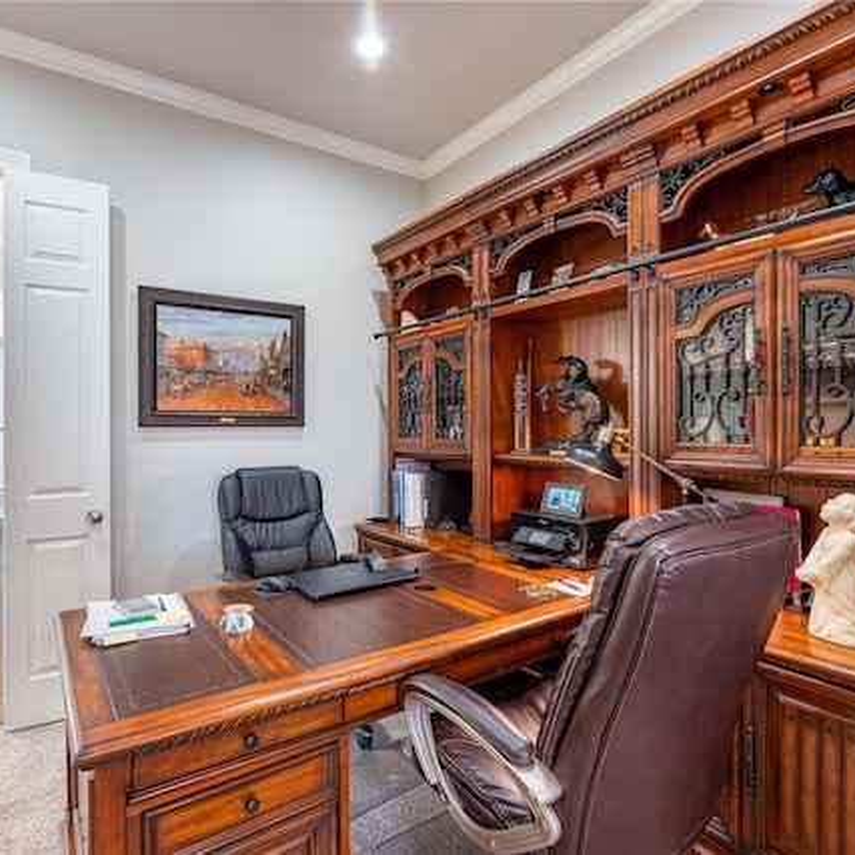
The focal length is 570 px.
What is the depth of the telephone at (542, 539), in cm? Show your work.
Edge pixels: (513, 534), (572, 546)
Real size parallel to the image plane ≈ 25.8 cm
Size in pixels = √((572 − 513)² + (546 − 534)²) = 60 px
Distance = focal length × real size ÷ size in pixels = 570 × 25.8 ÷ 60 = 245.1 cm
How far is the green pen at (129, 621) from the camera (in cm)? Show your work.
Edge pixels: (108, 624), (154, 616)
Real size parallel to the image plane ≈ 12.9 cm
Size in pixels = √((154 − 108)² + (624 − 616)²) = 47 px
Distance = focal length × real size ÷ size in pixels = 570 × 12.9 ÷ 47 = 156.4 cm
